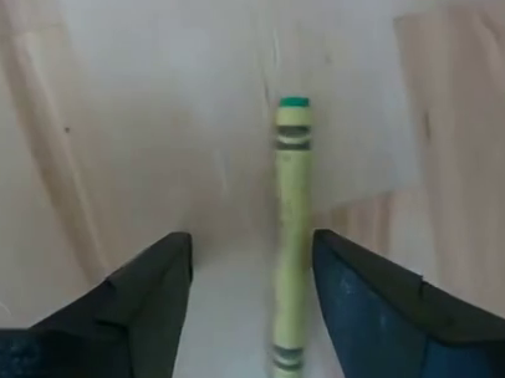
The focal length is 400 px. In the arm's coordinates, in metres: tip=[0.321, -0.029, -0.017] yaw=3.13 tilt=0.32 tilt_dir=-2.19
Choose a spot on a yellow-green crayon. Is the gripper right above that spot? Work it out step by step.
Yellow-green crayon: pixel (287, 229)
Where the gripper would land: (251, 247)
Gap right in the picture ~ 0.008 m
Gap up in the picture ~ 0.006 m
Picture right, in the arm's axes = (cos(yaw), sin(yaw)) = (cos(3.13), sin(3.13)) = (-1.000, 0.012)
Picture up, in the arm's axes = (-sin(yaw), cos(yaw)) = (-0.012, -1.000)
Move = gap right * picture right + gap up * picture up = 0.008 * (-1.000, 0.012) + 0.006 * (-0.012, -1.000) = (-0.008, -0.006) m
Goal = tip + move = (0.321, -0.029) + (-0.008, -0.006) = (0.313, -0.035) m
Distance to move = sqrt((-0.008)**2 + (-0.006)**2) = 0.010 m
Lined up (within 0.02 m)? 0.010 < 0.02, so yes
